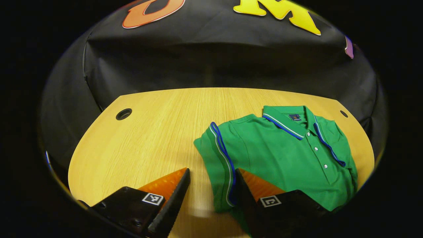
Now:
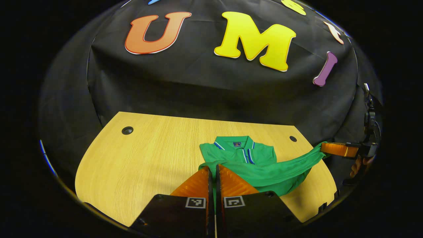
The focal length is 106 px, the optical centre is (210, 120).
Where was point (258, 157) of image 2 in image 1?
[328, 135]
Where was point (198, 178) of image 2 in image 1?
on the gripper
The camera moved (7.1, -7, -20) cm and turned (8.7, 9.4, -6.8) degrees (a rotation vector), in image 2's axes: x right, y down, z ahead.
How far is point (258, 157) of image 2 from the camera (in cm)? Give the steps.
Same point in image 1: (328, 135)
Lens distortion: too large to triangulate
Depth by eye ≈ 35.8 cm
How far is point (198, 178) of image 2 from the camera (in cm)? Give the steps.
Same point in image 1: it moves with the camera, so can't triangulate
Depth by eye ≈ 11.1 cm
